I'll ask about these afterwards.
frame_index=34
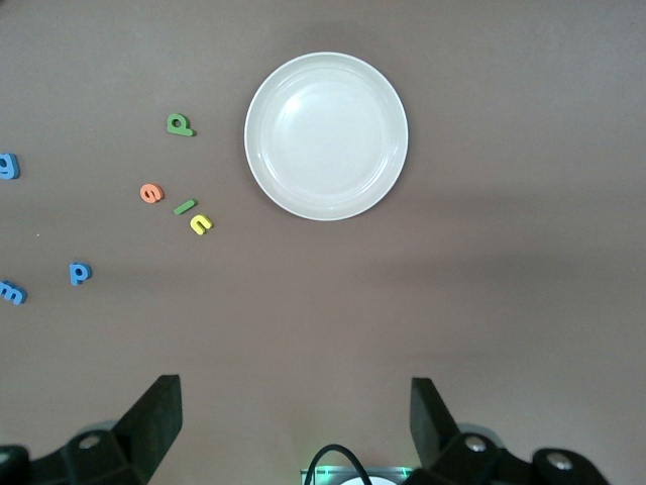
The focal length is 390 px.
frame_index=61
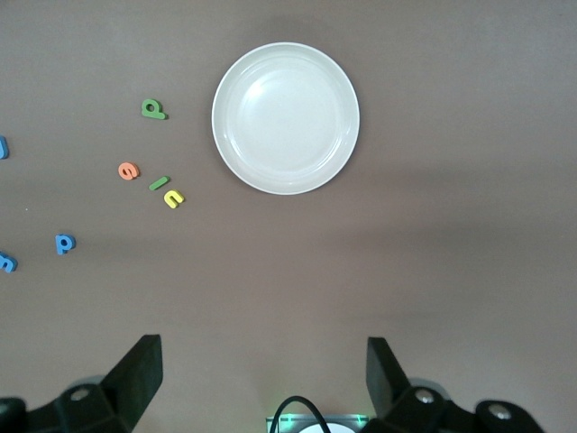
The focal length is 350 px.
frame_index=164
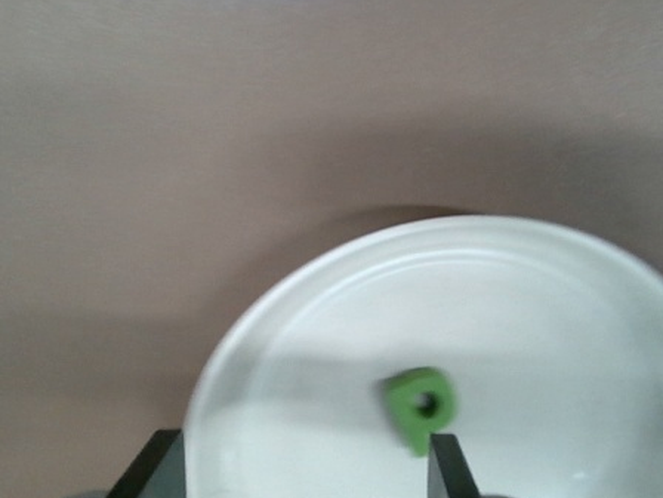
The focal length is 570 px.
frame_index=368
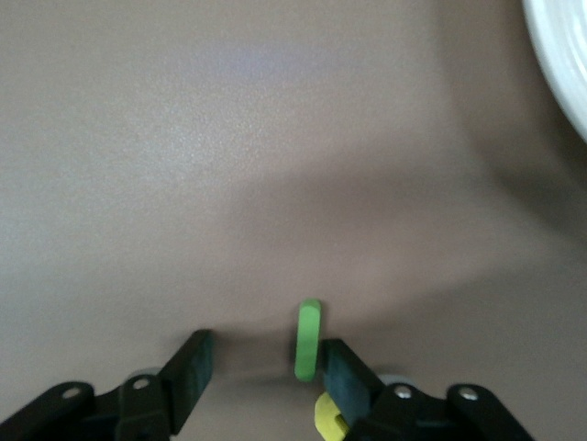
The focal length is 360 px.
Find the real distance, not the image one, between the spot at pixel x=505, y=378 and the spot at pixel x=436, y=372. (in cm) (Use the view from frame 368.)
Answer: approximately 2.7cm
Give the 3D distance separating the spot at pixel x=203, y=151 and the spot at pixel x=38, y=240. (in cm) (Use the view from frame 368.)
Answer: approximately 8.4cm
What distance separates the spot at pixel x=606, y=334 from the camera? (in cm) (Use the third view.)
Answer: approximately 20.3cm
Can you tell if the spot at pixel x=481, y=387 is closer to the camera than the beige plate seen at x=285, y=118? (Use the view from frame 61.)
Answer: no
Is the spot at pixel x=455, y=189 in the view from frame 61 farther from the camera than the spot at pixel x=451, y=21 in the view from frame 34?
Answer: yes
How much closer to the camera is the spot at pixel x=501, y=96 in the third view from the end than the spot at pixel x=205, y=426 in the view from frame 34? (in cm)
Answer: 16.6cm
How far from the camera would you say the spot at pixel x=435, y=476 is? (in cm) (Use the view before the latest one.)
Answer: approximately 13.9cm
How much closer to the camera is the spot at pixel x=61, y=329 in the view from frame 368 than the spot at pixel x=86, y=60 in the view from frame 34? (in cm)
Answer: 31.2cm
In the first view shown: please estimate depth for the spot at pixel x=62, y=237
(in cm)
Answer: approximately 54.3cm
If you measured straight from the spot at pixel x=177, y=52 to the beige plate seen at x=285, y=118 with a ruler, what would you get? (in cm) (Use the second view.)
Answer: approximately 16.8cm
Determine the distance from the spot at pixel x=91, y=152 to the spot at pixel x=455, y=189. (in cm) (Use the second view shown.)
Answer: approximately 54.2cm
